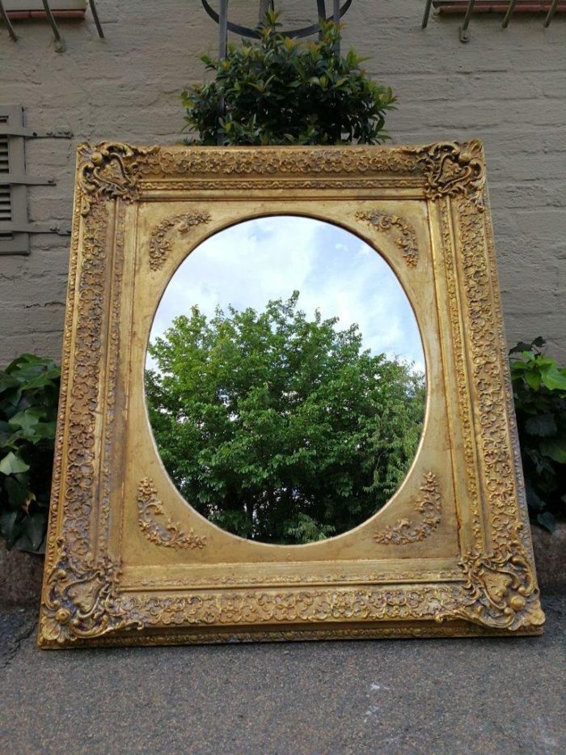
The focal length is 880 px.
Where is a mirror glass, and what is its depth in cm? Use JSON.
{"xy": [286, 381], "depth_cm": 157.0}
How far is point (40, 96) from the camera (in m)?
2.200
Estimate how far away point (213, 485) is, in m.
1.519
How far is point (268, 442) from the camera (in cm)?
153.2
